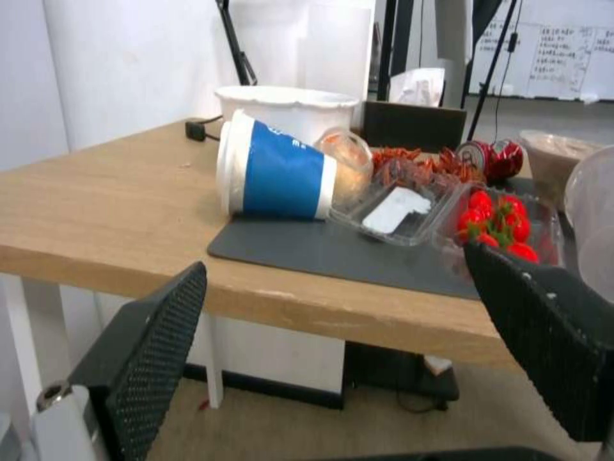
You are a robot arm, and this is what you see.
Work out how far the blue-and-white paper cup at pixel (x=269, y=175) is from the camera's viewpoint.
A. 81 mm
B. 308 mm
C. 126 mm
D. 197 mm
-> B
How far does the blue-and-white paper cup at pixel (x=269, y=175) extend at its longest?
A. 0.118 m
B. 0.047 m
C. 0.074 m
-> A
